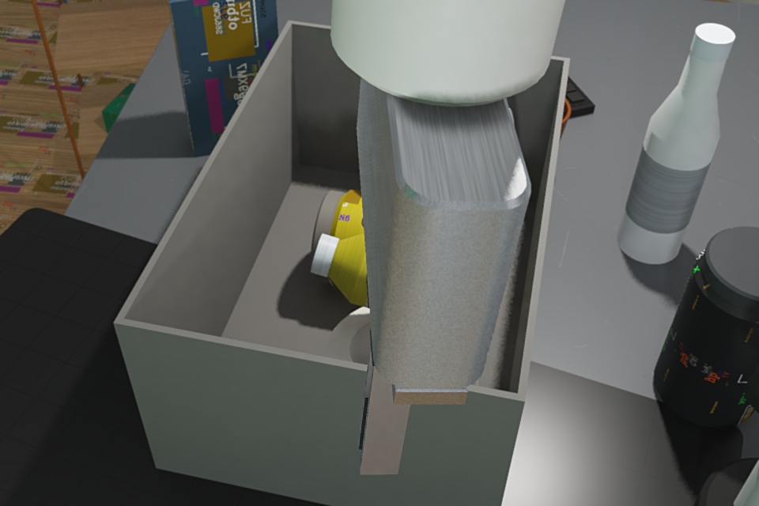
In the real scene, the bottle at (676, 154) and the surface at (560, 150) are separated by nine inches, point to point.
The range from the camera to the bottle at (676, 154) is thirty inches.
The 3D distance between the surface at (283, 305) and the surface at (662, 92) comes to twenty-two inches.
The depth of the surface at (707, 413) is twenty-eight inches.
